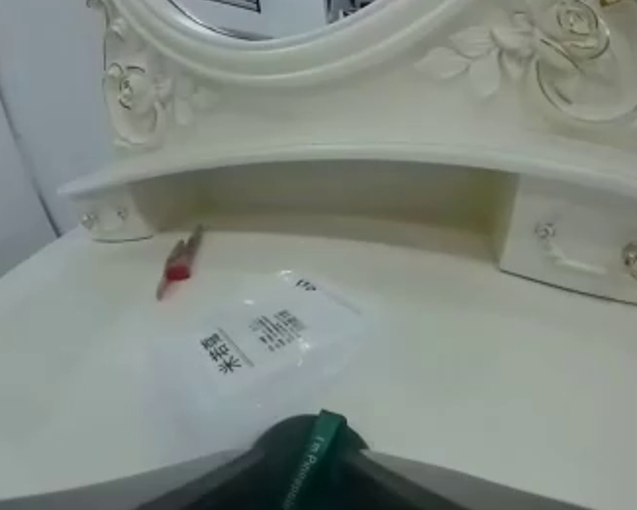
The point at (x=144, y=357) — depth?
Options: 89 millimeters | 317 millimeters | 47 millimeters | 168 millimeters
168 millimeters
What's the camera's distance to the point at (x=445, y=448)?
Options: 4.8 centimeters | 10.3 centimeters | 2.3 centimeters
10.3 centimeters
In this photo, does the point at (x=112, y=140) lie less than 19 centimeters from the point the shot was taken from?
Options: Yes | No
No
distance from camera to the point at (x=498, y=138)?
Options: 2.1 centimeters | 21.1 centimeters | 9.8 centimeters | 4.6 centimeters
21.1 centimeters
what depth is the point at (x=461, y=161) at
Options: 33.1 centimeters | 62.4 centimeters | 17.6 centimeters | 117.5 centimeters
17.6 centimeters
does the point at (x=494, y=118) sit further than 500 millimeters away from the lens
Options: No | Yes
No
